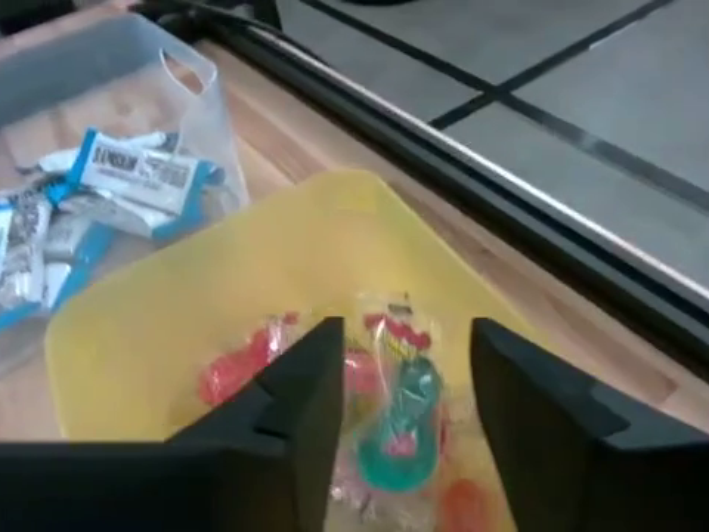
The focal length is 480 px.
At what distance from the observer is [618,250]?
20.6cm

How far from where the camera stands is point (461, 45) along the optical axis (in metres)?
2.08

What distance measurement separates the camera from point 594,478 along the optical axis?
0.06 metres

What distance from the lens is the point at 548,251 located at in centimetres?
21.8

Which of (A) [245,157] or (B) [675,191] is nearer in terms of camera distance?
(A) [245,157]

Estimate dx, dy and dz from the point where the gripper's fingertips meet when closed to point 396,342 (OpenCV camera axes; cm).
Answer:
(0.0, 0.7, 5.5)

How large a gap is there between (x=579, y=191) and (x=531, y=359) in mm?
1520

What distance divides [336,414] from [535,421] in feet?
0.12

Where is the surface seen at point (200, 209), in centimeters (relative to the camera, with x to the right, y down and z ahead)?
(-8.2, -3.0, 26.0)

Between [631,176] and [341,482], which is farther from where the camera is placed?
[631,176]

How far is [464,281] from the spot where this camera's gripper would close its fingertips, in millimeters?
54

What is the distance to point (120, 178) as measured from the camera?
267mm

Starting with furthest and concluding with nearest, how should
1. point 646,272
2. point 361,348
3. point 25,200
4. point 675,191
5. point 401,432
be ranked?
point 675,191 → point 25,200 → point 646,272 → point 361,348 → point 401,432

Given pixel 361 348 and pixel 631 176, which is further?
pixel 631 176

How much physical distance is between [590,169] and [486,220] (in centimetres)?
144.6

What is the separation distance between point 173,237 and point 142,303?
0.09 m

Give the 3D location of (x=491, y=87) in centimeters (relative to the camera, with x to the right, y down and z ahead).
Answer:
(53.2, -69.2, 184.2)

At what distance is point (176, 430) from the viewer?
0.20 meters

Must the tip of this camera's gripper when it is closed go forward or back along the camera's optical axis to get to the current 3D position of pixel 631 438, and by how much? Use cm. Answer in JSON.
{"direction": "back", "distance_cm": 5.1}

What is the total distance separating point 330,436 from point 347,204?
125 millimetres

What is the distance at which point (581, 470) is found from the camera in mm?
63

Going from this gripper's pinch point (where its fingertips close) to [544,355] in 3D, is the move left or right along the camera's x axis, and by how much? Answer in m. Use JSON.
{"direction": "right", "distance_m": 0.019}

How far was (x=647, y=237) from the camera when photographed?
1.29 meters

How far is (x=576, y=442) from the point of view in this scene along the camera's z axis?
0.06 metres

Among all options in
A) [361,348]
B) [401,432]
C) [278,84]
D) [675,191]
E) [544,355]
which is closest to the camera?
[544,355]

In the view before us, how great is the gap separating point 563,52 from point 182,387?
216.9 centimetres

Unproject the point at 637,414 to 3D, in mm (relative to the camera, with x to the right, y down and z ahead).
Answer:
(39, 20, 64)
